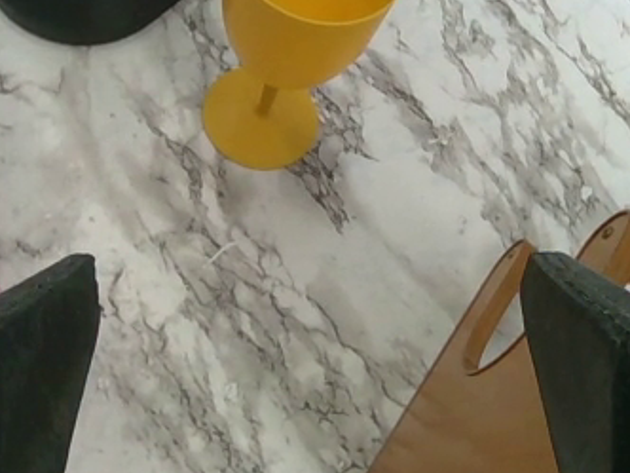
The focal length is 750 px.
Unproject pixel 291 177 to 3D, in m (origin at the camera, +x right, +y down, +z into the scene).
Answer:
(-0.015, -0.038, 0.473)

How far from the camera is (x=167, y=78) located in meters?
0.475

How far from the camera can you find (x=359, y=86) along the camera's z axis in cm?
50.7

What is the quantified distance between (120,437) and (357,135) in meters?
0.233

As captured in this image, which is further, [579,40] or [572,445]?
[579,40]

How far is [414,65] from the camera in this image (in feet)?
1.718

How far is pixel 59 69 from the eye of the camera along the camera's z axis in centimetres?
45.9

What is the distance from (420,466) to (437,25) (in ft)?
1.069

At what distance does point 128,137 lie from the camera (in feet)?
1.495

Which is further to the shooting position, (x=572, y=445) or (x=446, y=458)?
(x=446, y=458)

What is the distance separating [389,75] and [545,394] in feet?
1.330

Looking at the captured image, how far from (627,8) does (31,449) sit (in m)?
0.605

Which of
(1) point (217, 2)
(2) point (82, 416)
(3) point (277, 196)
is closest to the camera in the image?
(2) point (82, 416)

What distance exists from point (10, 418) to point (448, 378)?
0.322 metres

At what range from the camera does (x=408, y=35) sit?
530mm

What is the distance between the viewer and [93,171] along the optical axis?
0.444 metres

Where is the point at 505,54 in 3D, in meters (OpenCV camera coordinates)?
(0.143, -0.137, 0.547)

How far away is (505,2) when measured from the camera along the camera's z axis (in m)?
0.563

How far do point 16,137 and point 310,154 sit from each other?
0.580 ft

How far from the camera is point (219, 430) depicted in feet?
1.363

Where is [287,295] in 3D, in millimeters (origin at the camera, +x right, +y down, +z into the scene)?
(-16, 34, 448)

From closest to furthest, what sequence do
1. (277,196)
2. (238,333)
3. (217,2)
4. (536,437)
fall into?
1. (536,437)
2. (238,333)
3. (277,196)
4. (217,2)
